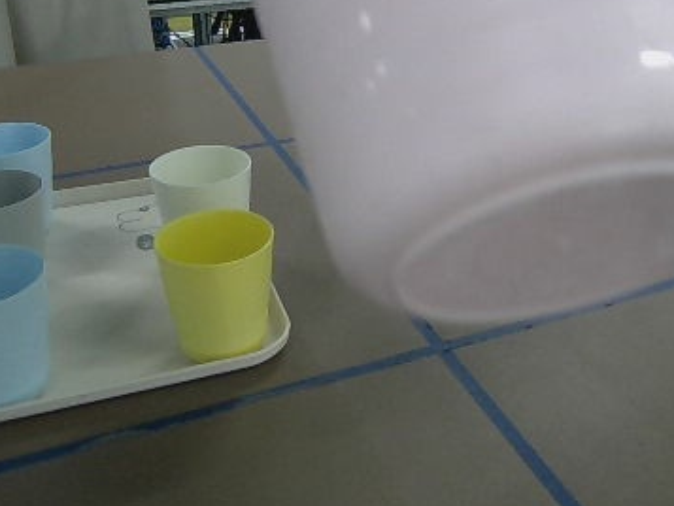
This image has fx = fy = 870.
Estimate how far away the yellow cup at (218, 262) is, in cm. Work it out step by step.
True size ≈ 9.7 cm
Edges: (208, 212), (237, 354)
Size in the image = √((237 - 208)² + (354 - 212)²) = 145 px
Distance from the camera = focal length · true size / size in the image = 870 · 9.7 / 145 = 58.2 cm
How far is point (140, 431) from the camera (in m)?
0.52
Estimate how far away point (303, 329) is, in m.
0.62
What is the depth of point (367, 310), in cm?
64.2
